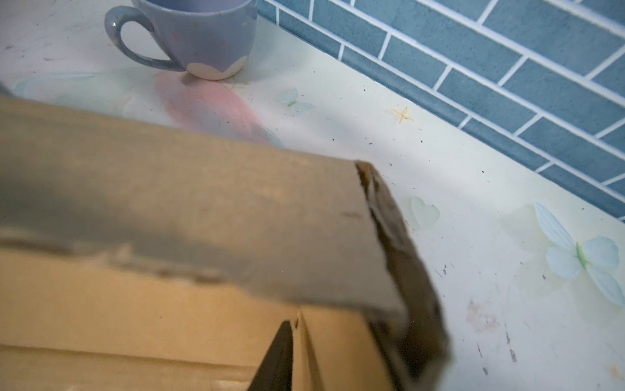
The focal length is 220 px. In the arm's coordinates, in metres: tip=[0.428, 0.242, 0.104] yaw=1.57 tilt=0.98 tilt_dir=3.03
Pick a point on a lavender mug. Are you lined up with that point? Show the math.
Lavender mug: at (202, 31)
Spot straight below the gripper: (297, 333)
Offset right in the image: about -0.103 m
Offset up in the image: about 0.231 m
Image right, in the arm's axes = (cos(yaw), sin(yaw)) = (cos(1.57), sin(1.57)) = (0.001, 1.000)
Image up, in the arm's axes = (-sin(yaw), cos(yaw)) = (-1.000, 0.001)
Move = offset right * image right + offset up * image up = -0.103 * (0.001, 1.000) + 0.231 * (-1.000, 0.001) = (-0.231, -0.103) m
New position = tip + move = (0.428, 0.242) + (-0.231, -0.103) = (0.197, 0.139) m
Distance to move = sqrt((-0.231)^2 + (-0.103)^2) = 0.253 m
Lined up (within 0.02 m)? 0.253 >= 0.02, so no
